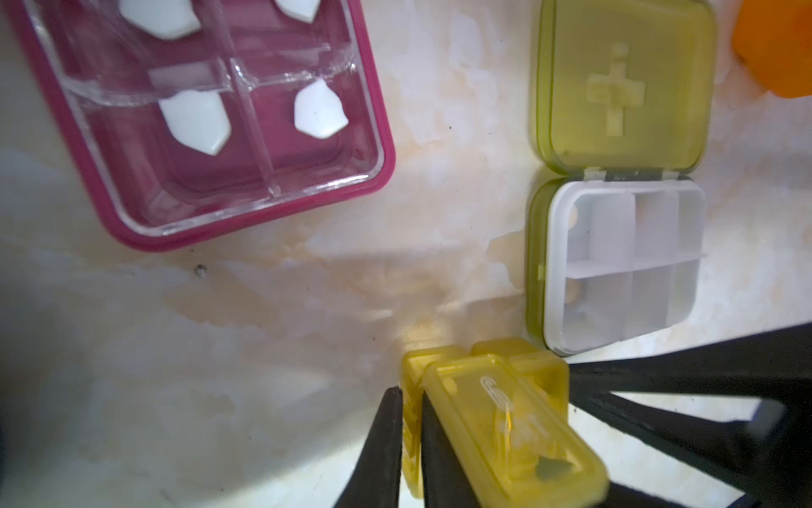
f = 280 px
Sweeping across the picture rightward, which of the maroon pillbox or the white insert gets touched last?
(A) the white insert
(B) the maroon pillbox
(A) the white insert
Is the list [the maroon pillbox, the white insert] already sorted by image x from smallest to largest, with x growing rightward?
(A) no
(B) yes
(B) yes
